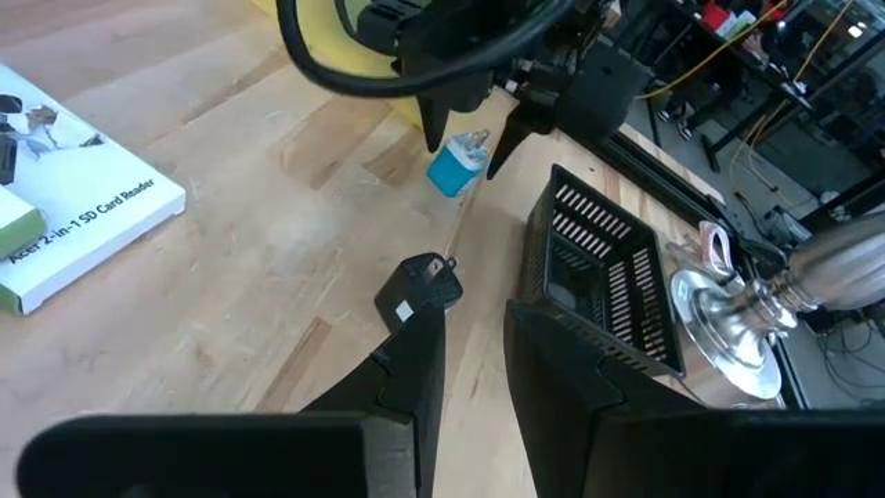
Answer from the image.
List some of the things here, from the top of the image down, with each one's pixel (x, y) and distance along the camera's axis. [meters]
1. black plastic basket: [589, 263]; 0.405 m
2. silver metal lamp: [842, 267]; 0.314 m

